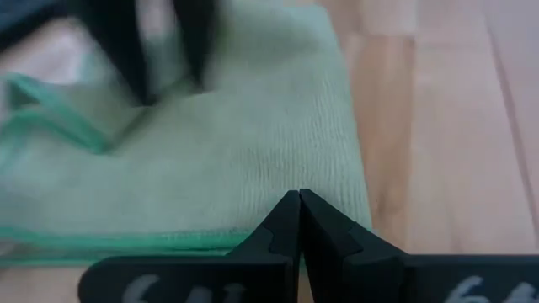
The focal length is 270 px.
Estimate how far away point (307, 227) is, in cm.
8.6
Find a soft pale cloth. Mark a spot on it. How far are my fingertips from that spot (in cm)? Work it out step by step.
Where the fingertips would meet: pixel (297, 202), depth ≈ 11.0 cm
Soft pale cloth: pixel (253, 139), depth ≈ 14.4 cm
Forward = object depth − fingertip depth = 14.4 − 11.0 = 3.4 cm
Right of the fingertips ≈ -2.0 cm
Down from the fingertips ≈ -2.7 cm
Straight-line distance = √(forward² + right² + down²) = √(3.4² + (-2.0)² + (-2.7)²) = 4.8 cm
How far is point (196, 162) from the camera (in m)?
0.141
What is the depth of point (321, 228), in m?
0.073
